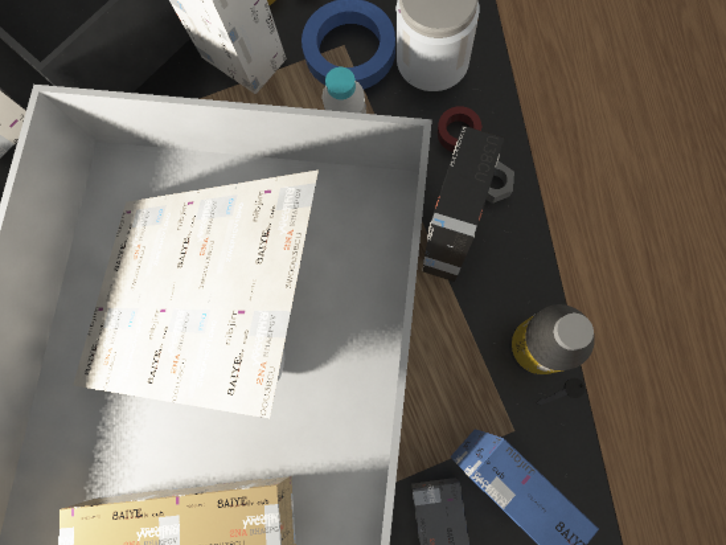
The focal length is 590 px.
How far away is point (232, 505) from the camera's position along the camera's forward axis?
1.799 feet

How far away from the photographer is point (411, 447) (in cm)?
61.9

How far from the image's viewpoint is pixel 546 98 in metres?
1.684

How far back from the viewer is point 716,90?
1.658 m

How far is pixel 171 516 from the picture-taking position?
1.804 ft

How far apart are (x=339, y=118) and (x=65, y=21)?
428mm

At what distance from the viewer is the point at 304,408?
0.633 m

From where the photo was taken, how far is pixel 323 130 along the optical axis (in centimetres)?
60.6

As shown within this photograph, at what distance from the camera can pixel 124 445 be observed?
63.7 cm

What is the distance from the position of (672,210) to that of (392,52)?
3.986ft

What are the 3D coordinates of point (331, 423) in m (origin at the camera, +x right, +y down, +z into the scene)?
(-0.032, 0.158, 0.628)

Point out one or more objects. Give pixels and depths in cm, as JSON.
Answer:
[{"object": "box", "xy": [460, 201], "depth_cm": 48.4}]

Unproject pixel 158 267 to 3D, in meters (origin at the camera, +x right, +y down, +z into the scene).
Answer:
(-0.209, -0.005, 0.616)

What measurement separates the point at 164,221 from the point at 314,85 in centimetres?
24.3
